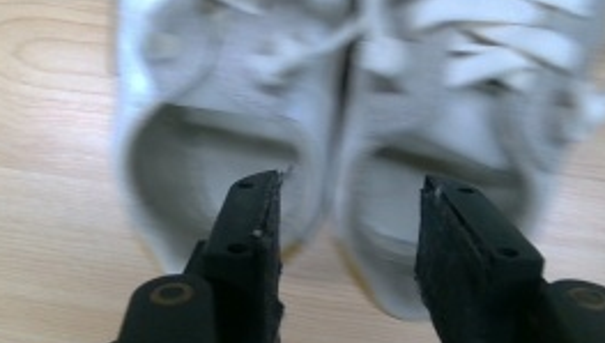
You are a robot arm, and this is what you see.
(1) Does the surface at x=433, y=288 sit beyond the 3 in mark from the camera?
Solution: Yes
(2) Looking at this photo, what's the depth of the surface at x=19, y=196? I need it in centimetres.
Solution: 21.0 cm
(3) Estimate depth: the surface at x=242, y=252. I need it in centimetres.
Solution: 7.7 cm
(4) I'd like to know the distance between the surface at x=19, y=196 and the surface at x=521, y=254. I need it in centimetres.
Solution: 20.4 cm
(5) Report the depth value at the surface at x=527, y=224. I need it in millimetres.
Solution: 183 mm
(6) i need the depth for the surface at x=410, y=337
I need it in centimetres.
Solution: 21.2 cm
